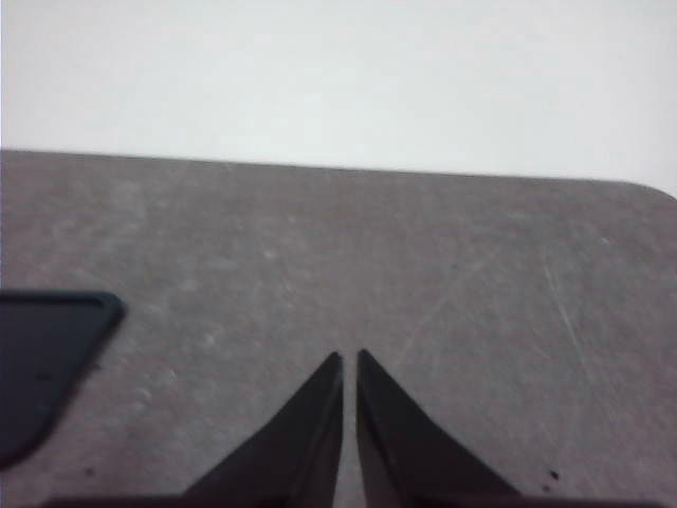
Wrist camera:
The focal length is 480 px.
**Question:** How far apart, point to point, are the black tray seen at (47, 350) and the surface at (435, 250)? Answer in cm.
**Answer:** 36.0 centimetres

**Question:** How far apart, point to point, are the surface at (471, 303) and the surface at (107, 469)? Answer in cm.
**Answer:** 30.3 centimetres

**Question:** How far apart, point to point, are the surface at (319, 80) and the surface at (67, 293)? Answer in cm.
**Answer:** 44.1 centimetres

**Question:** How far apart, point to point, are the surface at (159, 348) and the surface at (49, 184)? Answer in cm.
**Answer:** 36.8 centimetres

